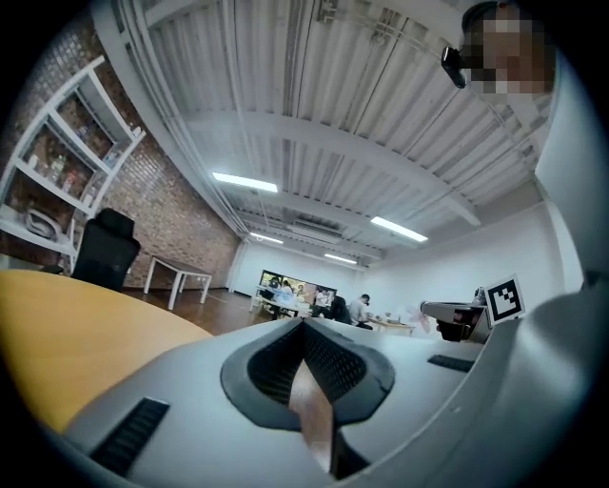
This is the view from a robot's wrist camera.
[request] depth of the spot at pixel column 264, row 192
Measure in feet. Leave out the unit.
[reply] 9.8
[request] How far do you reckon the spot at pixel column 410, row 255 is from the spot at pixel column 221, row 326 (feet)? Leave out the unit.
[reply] 15.1
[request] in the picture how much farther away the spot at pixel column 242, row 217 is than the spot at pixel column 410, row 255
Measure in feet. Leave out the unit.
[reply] 3.6
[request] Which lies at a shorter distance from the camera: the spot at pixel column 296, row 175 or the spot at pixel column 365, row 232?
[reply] spot at pixel column 296, row 175
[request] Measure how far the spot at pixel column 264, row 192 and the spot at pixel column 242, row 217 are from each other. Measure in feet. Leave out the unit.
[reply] 6.2
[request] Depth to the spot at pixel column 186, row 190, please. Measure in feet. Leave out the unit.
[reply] 7.7
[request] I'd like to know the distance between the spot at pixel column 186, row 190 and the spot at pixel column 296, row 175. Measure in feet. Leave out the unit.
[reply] 7.4
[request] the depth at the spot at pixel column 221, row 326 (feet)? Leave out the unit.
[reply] 6.7
